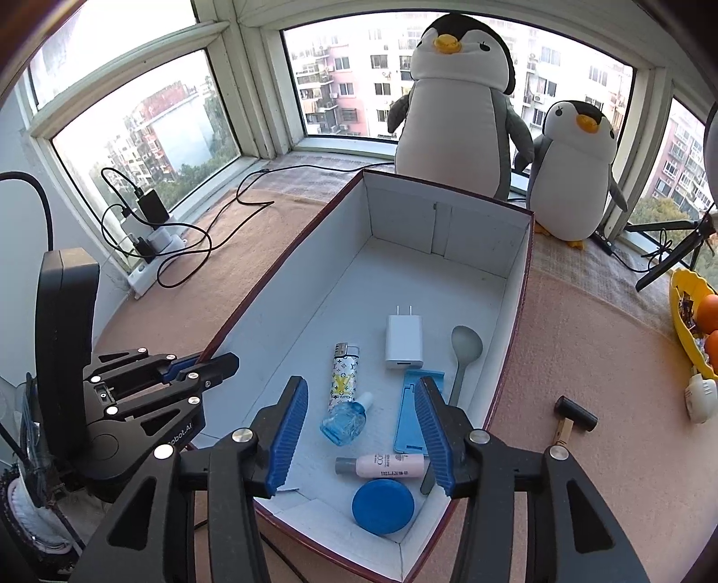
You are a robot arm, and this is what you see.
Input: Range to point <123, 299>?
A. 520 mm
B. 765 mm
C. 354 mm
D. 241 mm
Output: C.
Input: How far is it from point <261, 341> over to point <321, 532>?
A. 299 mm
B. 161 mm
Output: B.
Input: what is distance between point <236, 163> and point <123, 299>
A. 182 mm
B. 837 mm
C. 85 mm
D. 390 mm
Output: D.
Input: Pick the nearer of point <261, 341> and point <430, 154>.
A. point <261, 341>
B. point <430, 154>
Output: A.
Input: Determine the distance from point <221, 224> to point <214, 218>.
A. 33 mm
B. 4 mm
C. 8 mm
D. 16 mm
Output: A.
